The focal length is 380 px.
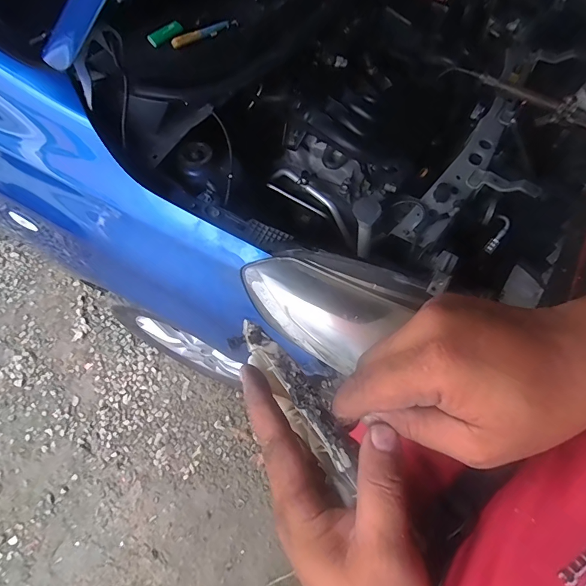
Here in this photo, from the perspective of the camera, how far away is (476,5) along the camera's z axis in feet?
3.591

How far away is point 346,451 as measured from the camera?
22.1cm

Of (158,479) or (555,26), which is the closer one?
(555,26)

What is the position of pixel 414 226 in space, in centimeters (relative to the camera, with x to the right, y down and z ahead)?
(26.4, -14.5, 83.3)

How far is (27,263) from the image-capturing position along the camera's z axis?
161.7 centimetres

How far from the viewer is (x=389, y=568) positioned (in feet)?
0.619

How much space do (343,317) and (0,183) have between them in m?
0.736

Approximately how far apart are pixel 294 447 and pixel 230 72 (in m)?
0.746

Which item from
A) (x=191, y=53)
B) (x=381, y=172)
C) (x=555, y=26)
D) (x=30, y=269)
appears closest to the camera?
(x=191, y=53)

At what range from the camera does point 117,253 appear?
0.735 meters

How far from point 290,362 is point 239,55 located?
71.0 cm

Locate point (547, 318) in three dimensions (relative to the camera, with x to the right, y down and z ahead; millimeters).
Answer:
(140, 14, 212)

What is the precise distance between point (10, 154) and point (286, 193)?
530 millimetres

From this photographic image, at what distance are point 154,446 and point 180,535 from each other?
293mm

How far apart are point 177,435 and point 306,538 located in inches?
50.87

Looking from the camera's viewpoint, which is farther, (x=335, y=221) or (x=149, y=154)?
(x=335, y=221)

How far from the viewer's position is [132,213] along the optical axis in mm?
680

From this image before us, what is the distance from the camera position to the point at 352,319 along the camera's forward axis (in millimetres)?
662

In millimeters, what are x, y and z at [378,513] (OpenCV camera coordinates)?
(44, 113, 197)

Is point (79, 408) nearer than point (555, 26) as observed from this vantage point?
No

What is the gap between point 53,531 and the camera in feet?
4.090

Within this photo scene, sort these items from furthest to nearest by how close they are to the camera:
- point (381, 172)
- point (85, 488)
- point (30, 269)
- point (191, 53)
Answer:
1. point (30, 269)
2. point (85, 488)
3. point (381, 172)
4. point (191, 53)

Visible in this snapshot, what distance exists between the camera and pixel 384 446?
21.5 cm
